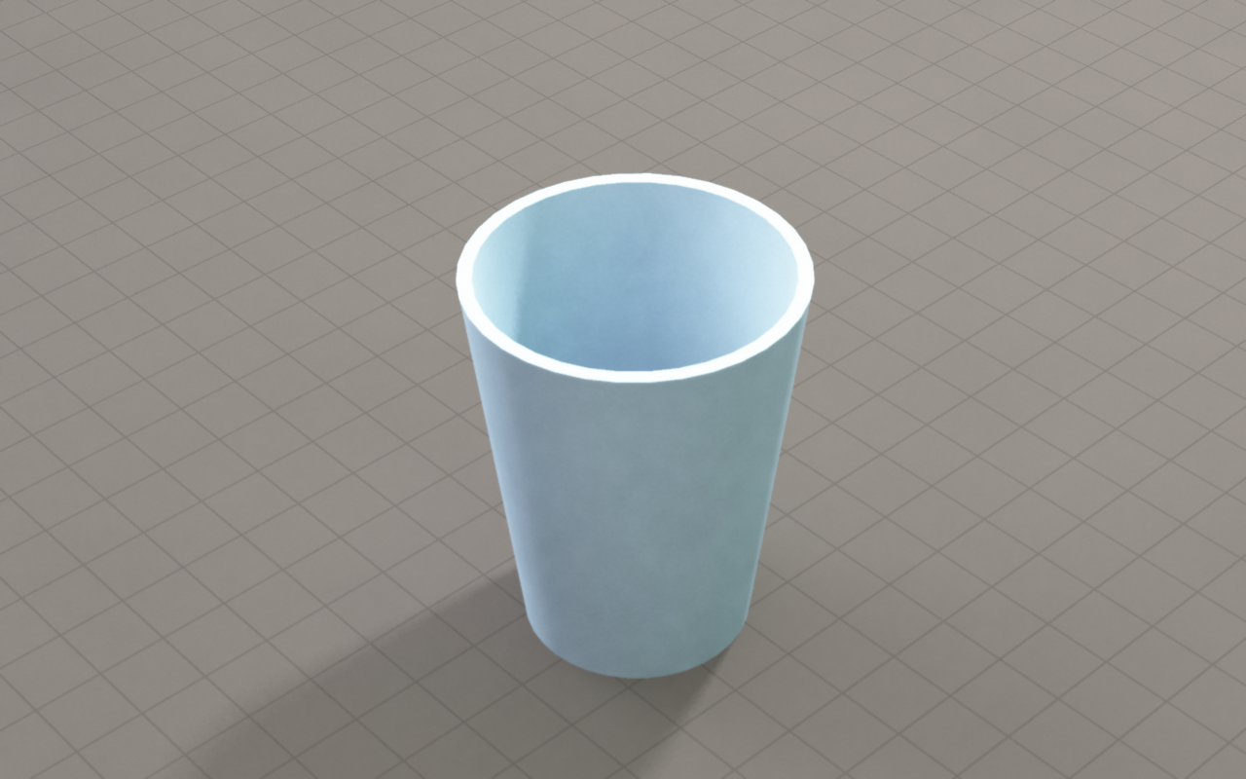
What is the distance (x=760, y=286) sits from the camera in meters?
0.51

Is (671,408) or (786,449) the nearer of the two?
(671,408)

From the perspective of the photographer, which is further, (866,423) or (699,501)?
(866,423)

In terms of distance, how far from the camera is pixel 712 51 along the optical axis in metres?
0.74

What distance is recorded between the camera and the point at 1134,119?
0.71 metres

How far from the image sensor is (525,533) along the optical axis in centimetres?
51.1

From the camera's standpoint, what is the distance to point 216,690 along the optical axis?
1.724ft

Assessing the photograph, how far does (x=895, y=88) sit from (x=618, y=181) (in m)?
0.23

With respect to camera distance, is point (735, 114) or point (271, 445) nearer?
point (271, 445)

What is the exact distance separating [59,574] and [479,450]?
0.10 m

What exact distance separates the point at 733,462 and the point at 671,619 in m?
0.05

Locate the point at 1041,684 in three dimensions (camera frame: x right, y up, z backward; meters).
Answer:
(0.092, -0.065, -0.525)

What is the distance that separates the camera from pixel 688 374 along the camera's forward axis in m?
0.46

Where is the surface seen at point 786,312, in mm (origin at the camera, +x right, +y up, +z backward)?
(34, 16, -502)

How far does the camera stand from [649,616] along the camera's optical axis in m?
0.51

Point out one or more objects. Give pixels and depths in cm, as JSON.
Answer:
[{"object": "cup", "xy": [636, 452], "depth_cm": 47.6}]

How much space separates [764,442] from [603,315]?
5.9 centimetres

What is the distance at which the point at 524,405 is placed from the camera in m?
0.48
